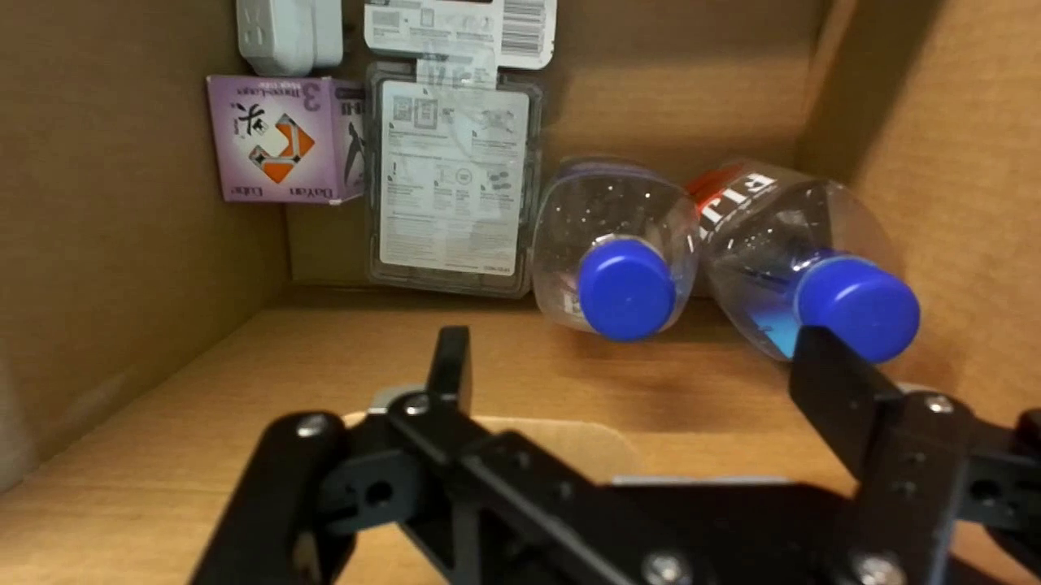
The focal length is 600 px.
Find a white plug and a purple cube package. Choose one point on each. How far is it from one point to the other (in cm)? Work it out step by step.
White plug: pixel (280, 33), depth ≈ 28.3 cm
Purple cube package: pixel (273, 139), depth ≈ 29.3 cm
Difference in the image plane ≈ 4.8 cm
Depth difference = 29.3 - 28.3 = 1.0 cm
Total distance = √(difference in the image plane² + depth difference²) = √(4.8² + 1.0²) = 4.9 cm
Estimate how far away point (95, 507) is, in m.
0.180
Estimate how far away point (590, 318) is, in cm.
18.4
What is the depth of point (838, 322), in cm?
18.0
